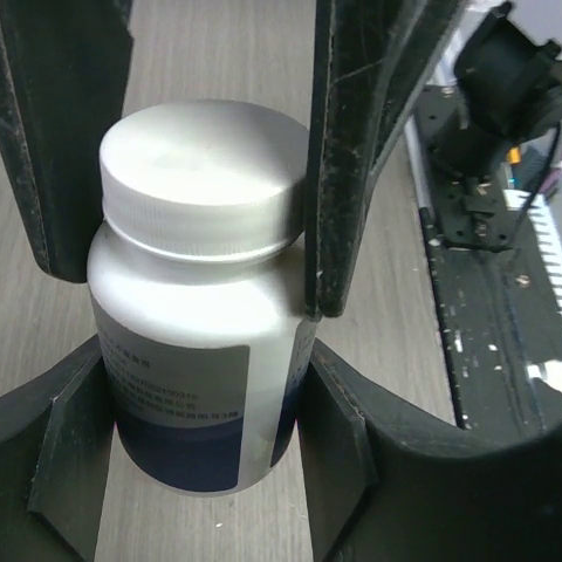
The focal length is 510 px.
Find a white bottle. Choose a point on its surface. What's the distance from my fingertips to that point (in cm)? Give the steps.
Where the fingertips would meet: at (202, 344), depth ≈ 14.9 cm
White bottle: at (185, 305), depth ≈ 8.8 cm
Forward = object depth - fingertip depth = 8.8 - 14.9 = -6.1 cm
Right of the fingertips ≈ -0.2 cm
Down from the fingertips ≈ -1.4 cm
Straight-line distance = sqrt(forward^2 + right^2 + down^2) = sqrt((-6.1)^2 + (-0.2)^2 + (-1.4)^2) = 6.3 cm
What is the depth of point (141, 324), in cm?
9.1
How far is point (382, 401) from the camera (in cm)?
9.2
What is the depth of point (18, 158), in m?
0.088
